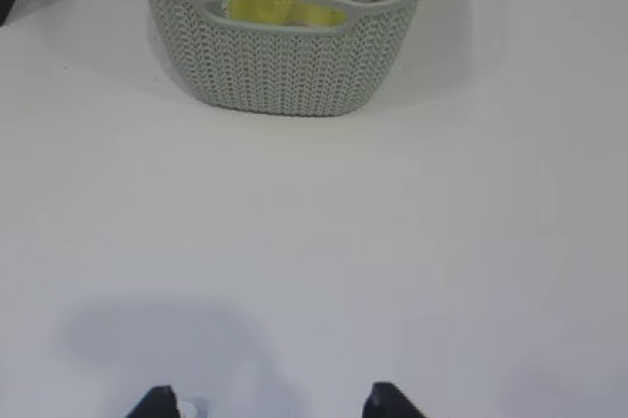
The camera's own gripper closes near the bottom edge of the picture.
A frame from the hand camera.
Input: Does the ray from the fingers go within 2 cm of the basket at pixel (x=267, y=68)? (yes/no)
Output: no
Input: How far should the end effector advance along its axis to be level with the basket at pixel (x=267, y=68) (cm)? Number only.
Output: 25.2
